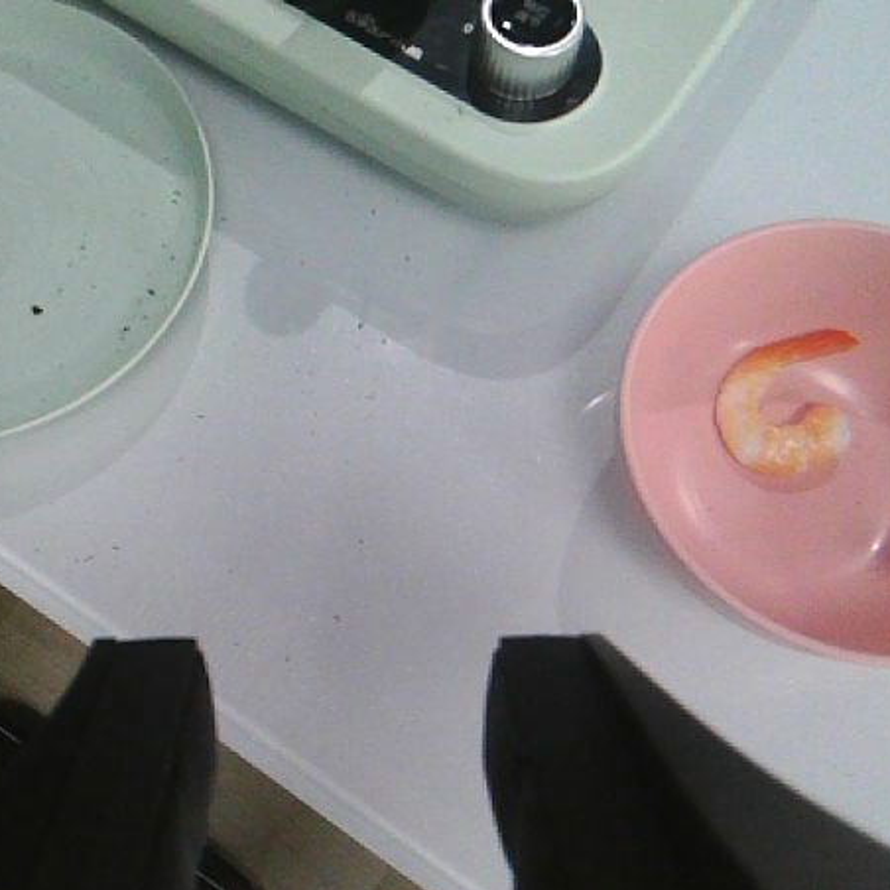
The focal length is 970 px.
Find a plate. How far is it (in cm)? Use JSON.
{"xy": [826, 556], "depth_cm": 31.8}
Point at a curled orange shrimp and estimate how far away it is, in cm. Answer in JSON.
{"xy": [808, 444], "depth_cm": 32.5}
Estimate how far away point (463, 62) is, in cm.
31.6
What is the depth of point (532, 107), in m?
0.309
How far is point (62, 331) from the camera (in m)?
0.347
